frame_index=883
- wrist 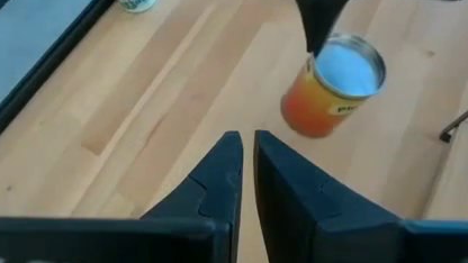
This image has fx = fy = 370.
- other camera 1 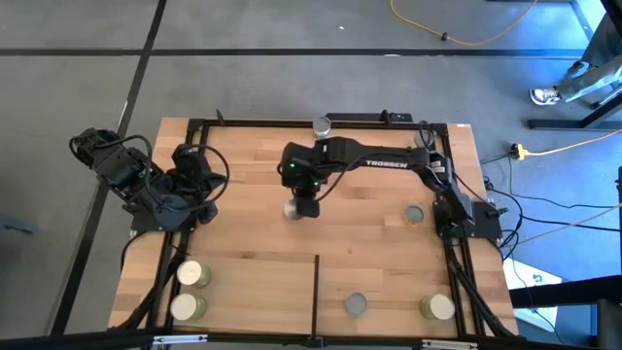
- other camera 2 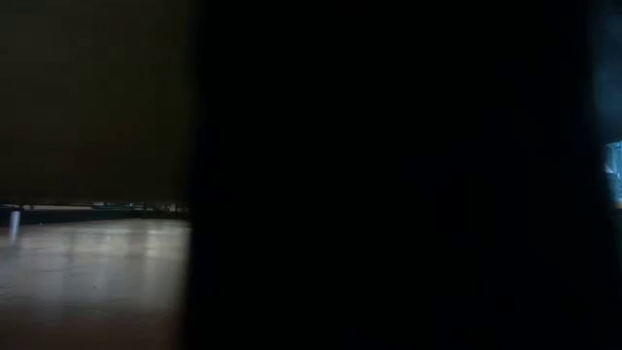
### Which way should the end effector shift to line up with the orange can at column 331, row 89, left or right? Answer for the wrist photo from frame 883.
right

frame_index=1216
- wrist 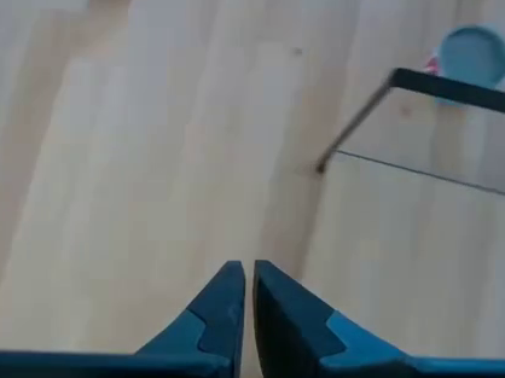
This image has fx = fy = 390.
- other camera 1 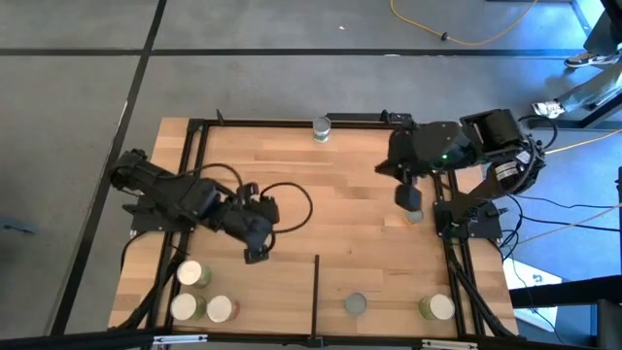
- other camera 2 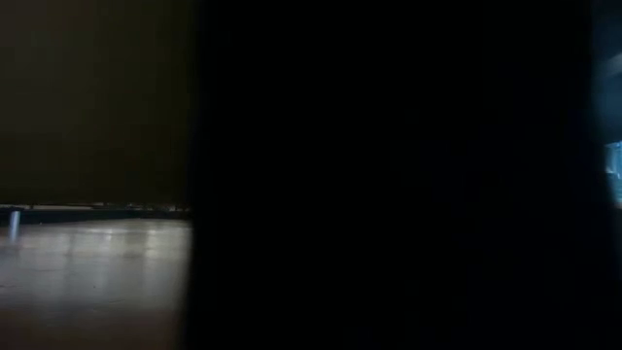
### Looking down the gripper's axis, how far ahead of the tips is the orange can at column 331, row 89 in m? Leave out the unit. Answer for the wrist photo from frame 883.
0.194

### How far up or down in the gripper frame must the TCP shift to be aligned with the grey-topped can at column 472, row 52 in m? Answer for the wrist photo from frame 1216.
up 0.070

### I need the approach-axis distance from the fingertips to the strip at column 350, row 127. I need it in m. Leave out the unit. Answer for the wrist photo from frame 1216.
0.181

